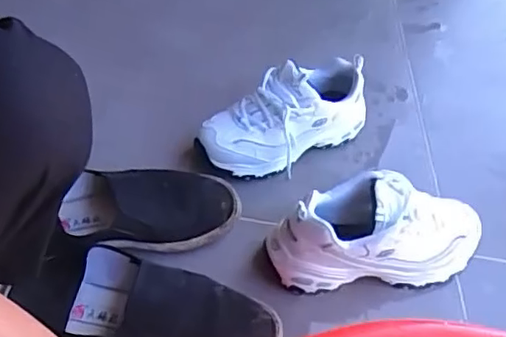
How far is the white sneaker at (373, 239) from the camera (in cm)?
65.9
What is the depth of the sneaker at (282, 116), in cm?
77.0
